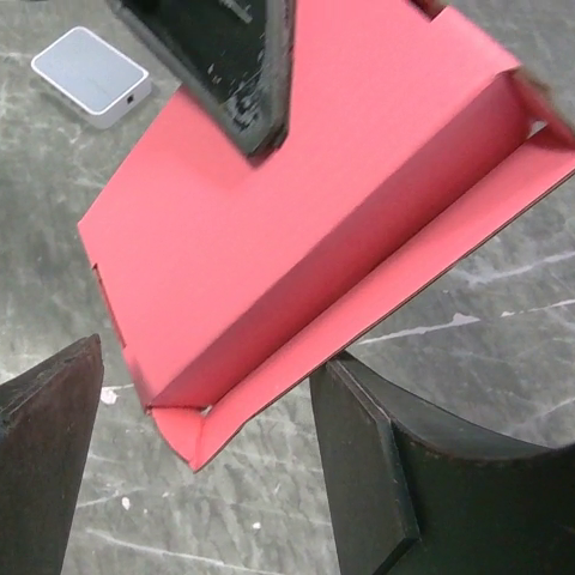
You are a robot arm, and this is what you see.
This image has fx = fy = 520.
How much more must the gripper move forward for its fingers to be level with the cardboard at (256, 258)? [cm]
0.9
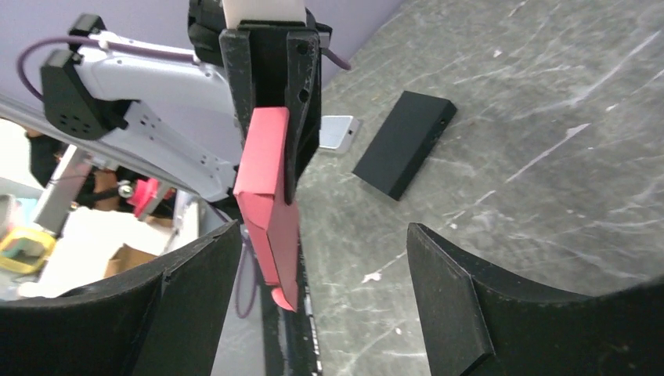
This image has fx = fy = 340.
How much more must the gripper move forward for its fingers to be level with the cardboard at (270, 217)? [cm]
3.5
